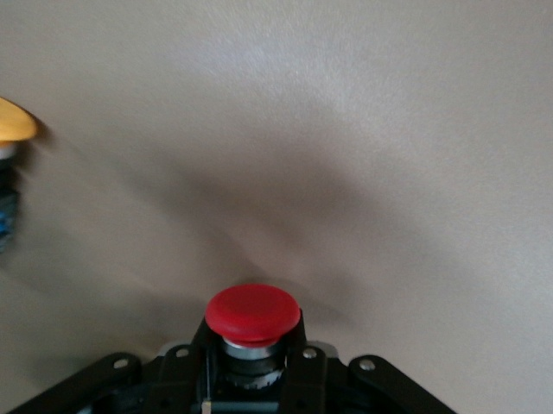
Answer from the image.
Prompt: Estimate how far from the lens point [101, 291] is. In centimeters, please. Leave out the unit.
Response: 17.7

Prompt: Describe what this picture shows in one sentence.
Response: A black gripper holds an object with a round red top over a plain greyish-beige surface, with part of a similar yellow-topped object at the left edge.

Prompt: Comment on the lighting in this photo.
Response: Dim, with soft, blurry shadows.

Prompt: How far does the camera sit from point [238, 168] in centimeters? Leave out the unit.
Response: 15.7

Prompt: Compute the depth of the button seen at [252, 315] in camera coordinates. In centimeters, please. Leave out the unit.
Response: 13.6

